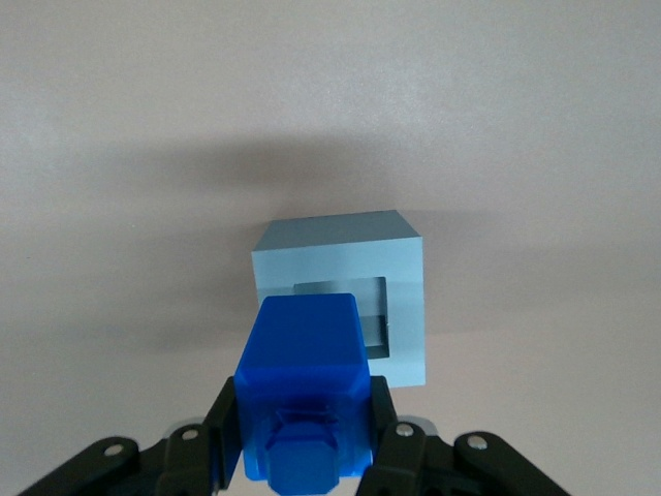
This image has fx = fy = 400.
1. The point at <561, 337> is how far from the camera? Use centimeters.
31.8 centimeters.
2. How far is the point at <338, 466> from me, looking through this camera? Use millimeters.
125 millimeters.
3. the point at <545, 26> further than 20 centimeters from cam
Yep.
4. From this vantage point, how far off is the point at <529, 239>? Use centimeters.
29.5 centimeters.
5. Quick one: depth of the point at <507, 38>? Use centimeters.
25.8 centimeters.
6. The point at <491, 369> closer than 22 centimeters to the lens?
Nope.
